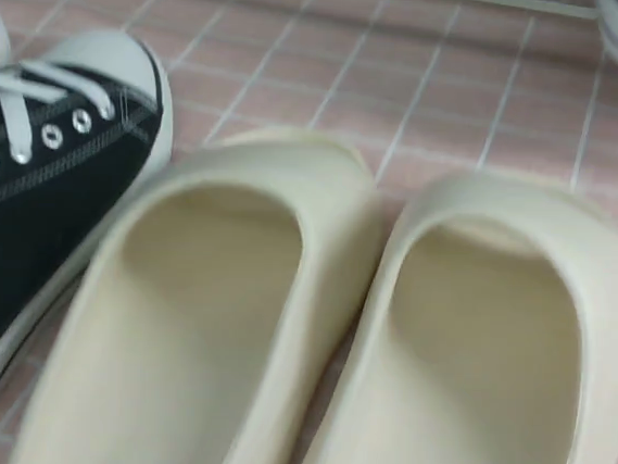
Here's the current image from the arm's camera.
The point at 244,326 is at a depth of 0.399 m.
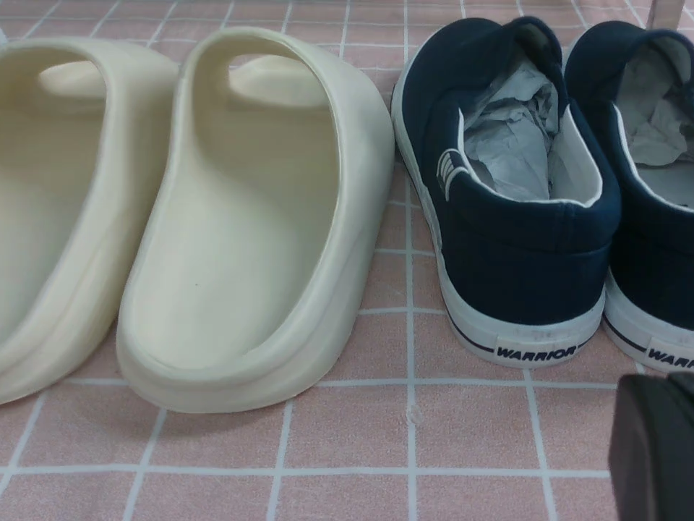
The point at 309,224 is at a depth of 0.316 m.
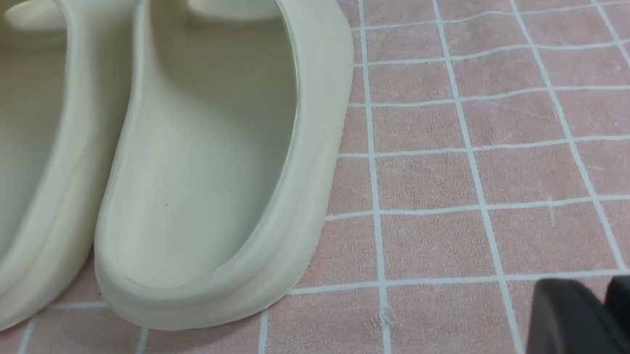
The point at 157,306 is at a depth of 0.249 m.
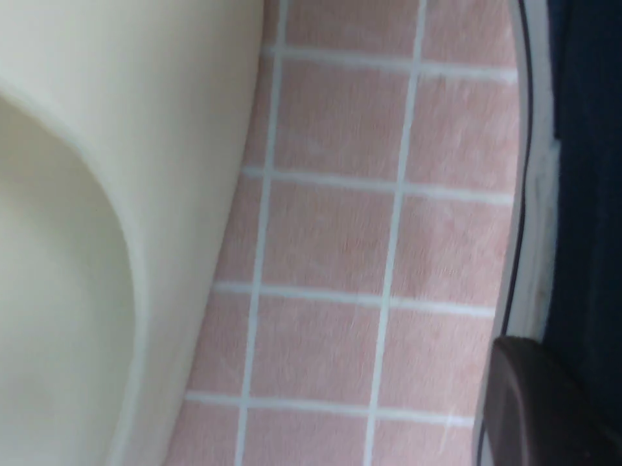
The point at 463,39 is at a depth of 0.208 m.
